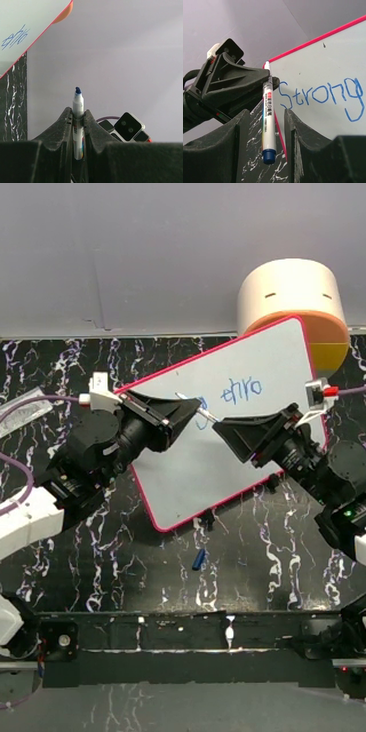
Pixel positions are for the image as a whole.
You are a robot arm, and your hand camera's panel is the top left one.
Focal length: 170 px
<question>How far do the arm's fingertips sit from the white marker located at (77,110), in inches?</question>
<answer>1.1 in</answer>
